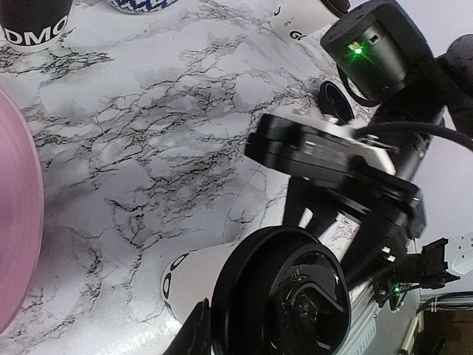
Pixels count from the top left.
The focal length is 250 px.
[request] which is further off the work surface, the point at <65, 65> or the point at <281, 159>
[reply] the point at <281, 159>
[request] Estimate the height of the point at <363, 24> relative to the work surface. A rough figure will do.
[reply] 0.17m
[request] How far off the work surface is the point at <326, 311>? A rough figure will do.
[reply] 0.13m
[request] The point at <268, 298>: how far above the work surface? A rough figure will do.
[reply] 0.13m
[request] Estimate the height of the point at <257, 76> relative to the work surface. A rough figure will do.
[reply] 0.00m
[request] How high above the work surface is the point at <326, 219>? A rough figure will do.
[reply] 0.07m
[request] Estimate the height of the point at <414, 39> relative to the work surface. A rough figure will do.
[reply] 0.19m
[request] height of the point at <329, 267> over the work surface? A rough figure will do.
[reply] 0.13m
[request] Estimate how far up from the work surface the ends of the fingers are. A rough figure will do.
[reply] 0.12m
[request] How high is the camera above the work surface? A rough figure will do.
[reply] 0.20m
